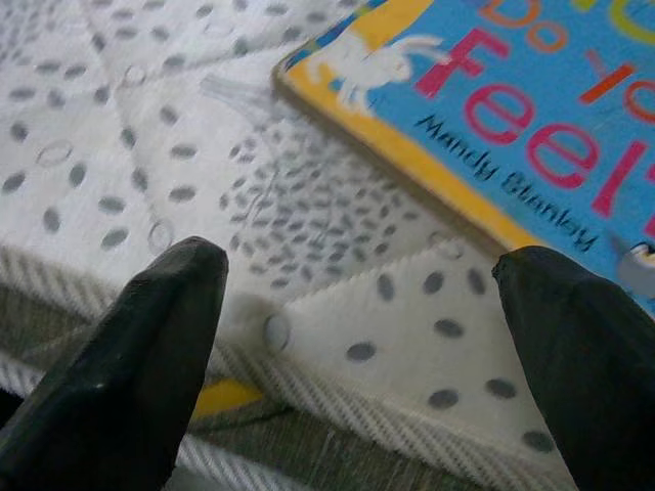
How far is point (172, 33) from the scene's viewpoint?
0.559 feet

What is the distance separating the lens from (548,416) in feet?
0.262

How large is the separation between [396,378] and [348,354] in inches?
0.61

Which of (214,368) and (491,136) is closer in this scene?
(214,368)

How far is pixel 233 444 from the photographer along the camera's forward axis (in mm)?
138

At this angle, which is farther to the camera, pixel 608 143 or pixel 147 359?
pixel 608 143

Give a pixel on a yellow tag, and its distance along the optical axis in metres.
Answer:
(225, 397), 0.126 metres

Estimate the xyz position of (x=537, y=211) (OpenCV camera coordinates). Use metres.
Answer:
(0.071, -0.010, 0.139)

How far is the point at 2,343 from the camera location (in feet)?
0.491

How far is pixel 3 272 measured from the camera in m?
0.131

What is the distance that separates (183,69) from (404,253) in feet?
0.371

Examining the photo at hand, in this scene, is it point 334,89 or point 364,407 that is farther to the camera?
point 334,89

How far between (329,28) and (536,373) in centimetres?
15.5

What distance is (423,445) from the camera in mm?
115

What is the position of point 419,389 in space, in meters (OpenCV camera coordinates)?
(0.026, 0.043, 0.119)

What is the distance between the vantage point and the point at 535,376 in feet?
0.280

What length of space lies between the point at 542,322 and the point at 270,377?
74mm

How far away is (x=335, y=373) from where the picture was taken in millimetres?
120
